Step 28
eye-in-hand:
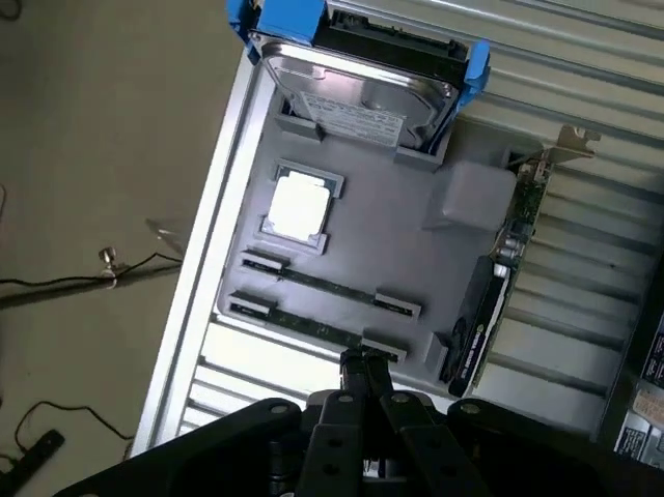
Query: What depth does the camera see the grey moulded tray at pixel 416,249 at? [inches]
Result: 12.7 inches
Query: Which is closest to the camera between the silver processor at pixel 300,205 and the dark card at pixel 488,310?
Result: the dark card
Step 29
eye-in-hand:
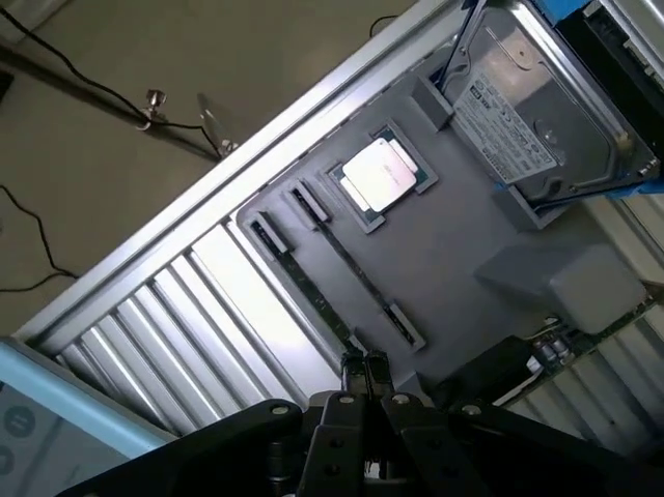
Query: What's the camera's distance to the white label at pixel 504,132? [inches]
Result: 8.8 inches
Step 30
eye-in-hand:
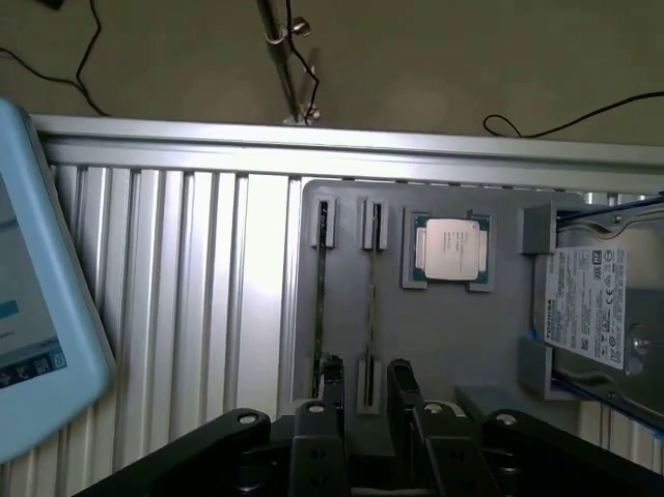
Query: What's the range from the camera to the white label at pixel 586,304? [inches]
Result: 8.9 inches
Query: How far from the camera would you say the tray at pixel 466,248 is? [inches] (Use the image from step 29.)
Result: 11.7 inches
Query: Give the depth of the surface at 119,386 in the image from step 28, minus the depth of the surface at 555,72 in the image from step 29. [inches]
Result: 44.3 inches
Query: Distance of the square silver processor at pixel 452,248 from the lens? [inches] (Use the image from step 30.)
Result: 11.1 inches
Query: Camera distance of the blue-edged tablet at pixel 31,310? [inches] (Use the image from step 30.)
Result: 10.3 inches
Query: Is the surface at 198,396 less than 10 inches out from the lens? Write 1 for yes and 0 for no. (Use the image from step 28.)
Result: 0
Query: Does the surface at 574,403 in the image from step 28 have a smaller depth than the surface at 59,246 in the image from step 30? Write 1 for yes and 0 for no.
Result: 0
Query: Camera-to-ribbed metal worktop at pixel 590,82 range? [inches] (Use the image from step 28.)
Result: 12.4 inches
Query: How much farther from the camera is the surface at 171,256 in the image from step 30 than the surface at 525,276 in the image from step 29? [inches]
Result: 3.9 inches
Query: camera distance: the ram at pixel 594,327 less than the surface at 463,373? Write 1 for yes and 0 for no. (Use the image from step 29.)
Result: 1
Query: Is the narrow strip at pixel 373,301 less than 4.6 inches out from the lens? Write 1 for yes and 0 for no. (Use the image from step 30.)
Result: 0
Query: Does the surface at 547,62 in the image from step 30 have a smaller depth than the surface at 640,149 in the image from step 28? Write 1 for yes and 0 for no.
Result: 0
